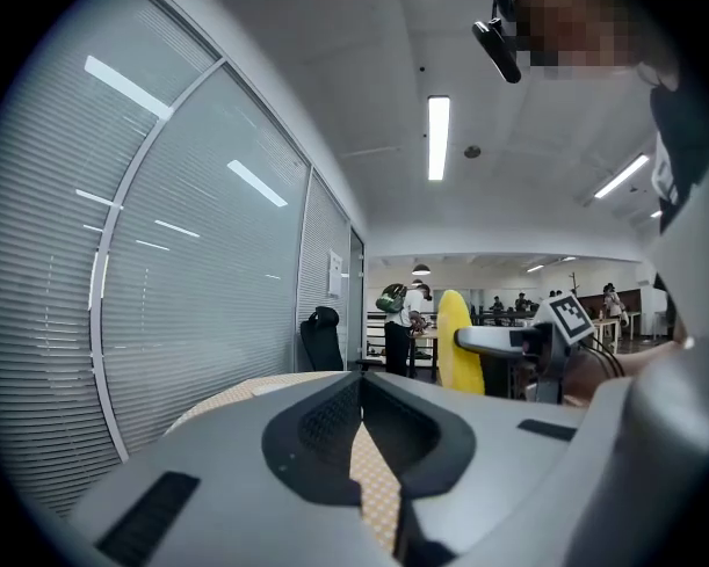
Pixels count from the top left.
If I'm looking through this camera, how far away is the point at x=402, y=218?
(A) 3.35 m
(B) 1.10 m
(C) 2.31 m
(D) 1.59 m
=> A
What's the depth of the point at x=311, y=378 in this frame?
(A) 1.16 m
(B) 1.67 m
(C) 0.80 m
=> C
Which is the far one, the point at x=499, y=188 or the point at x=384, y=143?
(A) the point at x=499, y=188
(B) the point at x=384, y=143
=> A
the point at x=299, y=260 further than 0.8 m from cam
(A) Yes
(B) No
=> A
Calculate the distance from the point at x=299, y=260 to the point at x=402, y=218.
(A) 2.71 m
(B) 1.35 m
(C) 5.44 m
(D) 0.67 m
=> A
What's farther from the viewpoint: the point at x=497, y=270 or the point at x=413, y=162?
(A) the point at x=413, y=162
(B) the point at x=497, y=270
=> B
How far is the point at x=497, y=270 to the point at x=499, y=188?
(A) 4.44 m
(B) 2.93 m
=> B
